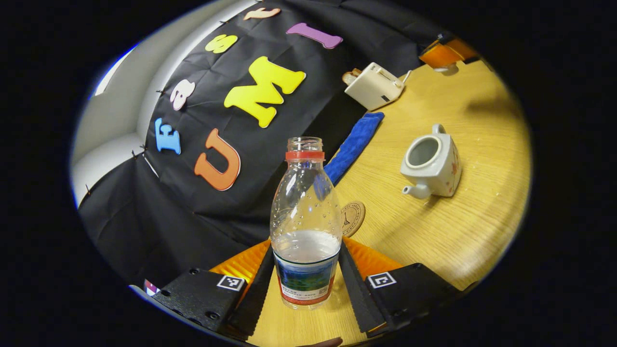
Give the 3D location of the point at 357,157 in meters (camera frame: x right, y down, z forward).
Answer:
(0.146, -0.058, 0.430)

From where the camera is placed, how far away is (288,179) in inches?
4.24

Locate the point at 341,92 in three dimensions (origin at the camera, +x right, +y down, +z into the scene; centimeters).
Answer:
(14.6, -40.8, 56.0)

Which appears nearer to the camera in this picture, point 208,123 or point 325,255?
point 325,255

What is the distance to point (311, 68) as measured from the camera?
0.520 meters

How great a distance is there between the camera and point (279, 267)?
4.01 inches

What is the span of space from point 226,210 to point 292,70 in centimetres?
82.3

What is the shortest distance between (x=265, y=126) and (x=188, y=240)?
0.777m

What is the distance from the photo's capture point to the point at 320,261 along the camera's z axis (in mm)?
95

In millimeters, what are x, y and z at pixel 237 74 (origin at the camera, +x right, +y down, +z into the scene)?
(-344, -560, 530)

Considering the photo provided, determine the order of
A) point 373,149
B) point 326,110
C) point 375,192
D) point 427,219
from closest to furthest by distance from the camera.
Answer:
point 427,219
point 375,192
point 373,149
point 326,110

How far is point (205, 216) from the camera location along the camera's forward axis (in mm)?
704

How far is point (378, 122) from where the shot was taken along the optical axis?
0.424 m

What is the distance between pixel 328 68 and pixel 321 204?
27.71 inches

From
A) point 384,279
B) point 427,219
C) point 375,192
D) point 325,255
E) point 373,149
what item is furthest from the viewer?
point 373,149

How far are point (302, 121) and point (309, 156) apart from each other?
0.539 metres

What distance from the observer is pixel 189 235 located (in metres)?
0.573

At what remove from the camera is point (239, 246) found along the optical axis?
2.308 feet

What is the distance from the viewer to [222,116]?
23.49 inches

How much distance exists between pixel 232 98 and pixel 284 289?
774 mm

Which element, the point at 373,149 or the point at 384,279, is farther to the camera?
the point at 373,149

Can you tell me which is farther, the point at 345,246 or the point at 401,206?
the point at 401,206

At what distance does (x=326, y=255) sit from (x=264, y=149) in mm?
584
